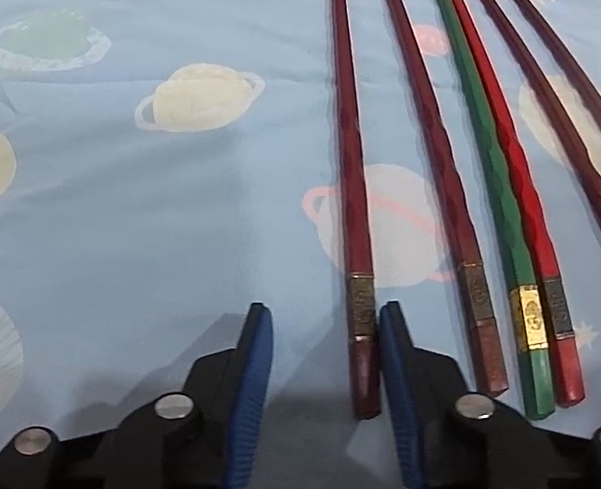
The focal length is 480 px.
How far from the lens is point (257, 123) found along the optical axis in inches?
6.18

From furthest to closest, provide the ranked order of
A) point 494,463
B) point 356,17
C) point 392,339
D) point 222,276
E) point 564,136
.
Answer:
point 356,17
point 564,136
point 222,276
point 392,339
point 494,463

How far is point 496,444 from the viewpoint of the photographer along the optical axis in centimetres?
6.9

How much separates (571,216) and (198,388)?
13.1cm

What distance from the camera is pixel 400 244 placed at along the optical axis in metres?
0.141

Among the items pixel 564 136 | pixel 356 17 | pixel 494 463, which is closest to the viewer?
pixel 494 463

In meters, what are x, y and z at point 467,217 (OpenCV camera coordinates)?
(0.052, -0.008, 0.143)

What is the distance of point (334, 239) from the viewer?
0.141 meters

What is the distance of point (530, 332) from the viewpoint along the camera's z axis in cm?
12.6

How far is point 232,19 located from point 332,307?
0.123m

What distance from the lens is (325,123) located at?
158 millimetres

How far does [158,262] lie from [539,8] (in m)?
0.204

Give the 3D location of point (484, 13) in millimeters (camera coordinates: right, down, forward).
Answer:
(83, -103, 187)

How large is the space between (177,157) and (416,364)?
100 mm

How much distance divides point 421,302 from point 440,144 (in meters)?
0.055

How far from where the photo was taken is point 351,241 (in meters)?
0.140

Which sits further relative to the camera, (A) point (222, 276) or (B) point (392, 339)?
(A) point (222, 276)

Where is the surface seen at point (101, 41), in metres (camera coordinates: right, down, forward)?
(-0.083, -0.081, 0.172)

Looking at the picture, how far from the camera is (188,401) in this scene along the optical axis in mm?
82

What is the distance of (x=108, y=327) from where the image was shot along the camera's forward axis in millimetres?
128

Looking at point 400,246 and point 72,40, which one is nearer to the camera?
point 400,246
